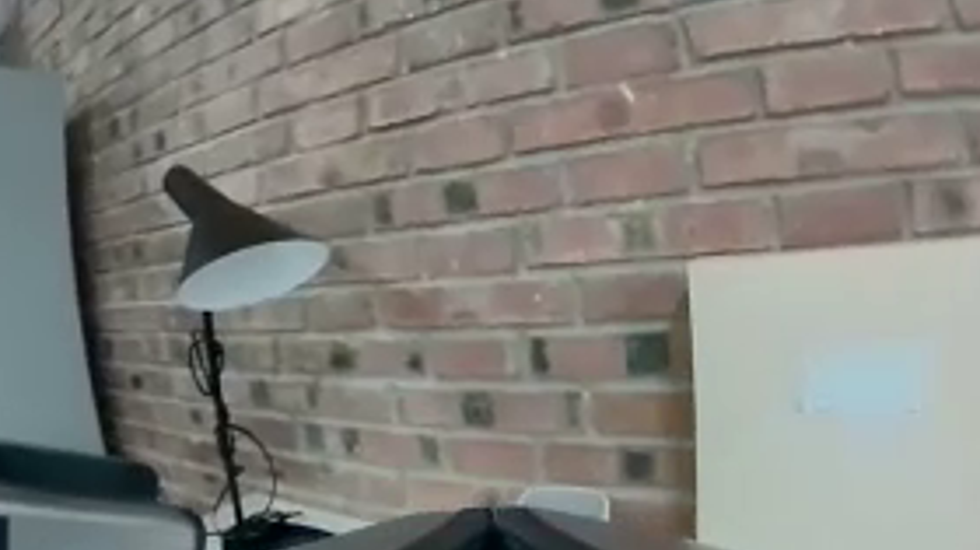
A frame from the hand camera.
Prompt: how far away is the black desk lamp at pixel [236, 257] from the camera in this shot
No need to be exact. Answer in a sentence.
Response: Measured from the camera, the black desk lamp at pixel [236, 257] is 39 cm away.

